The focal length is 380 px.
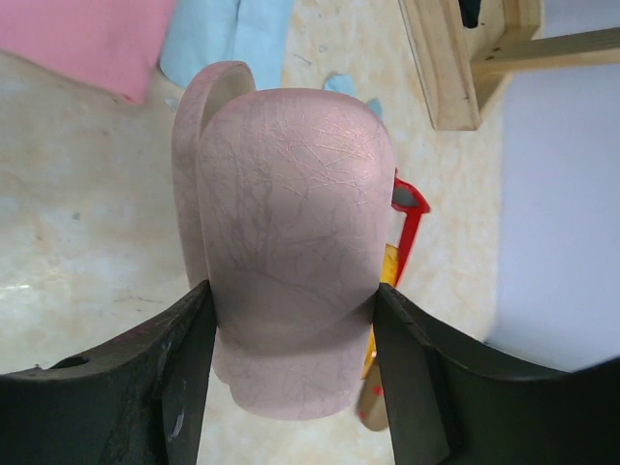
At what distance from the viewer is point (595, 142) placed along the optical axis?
21.40 inches

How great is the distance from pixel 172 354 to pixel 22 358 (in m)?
0.18

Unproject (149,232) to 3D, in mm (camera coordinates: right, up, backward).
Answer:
(-105, 2, -249)

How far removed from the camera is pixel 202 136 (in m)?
0.11

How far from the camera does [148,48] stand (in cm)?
21.0

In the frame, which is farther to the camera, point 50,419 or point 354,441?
point 354,441

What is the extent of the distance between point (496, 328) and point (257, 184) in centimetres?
85.2

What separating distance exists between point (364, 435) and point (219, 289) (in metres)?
0.46

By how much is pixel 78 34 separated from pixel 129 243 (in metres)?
0.12

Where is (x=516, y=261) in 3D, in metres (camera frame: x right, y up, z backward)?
(0.392, -0.048, -0.714)

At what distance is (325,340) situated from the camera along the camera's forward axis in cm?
13.3

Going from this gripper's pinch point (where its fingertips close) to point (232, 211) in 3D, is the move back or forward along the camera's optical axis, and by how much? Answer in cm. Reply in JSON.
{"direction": "back", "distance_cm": 3.4}

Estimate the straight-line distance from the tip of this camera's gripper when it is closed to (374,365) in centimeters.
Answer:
36.0

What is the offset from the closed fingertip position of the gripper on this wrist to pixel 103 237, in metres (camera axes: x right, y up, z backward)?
(-0.122, 0.019, -0.080)

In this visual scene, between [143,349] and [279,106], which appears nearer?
[143,349]

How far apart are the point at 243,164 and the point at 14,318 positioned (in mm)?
184

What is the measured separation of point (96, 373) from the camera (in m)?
0.06

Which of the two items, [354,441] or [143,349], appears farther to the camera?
[354,441]

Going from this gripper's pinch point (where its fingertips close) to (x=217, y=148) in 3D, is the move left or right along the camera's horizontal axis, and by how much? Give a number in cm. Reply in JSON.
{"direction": "left", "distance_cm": 2.3}

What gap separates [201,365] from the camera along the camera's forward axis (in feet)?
0.38

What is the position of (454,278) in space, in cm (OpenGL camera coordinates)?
(23.1, -6.8, -60.4)

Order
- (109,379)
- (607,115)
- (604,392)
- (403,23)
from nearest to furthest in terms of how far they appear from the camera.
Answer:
(604,392) < (109,379) < (403,23) < (607,115)

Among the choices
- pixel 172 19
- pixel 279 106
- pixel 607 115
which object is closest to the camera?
pixel 279 106

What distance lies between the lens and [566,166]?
0.58 m

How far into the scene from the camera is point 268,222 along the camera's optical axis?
11.5cm

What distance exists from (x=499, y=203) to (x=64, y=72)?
2.209 ft

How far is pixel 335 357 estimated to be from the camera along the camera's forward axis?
0.14m
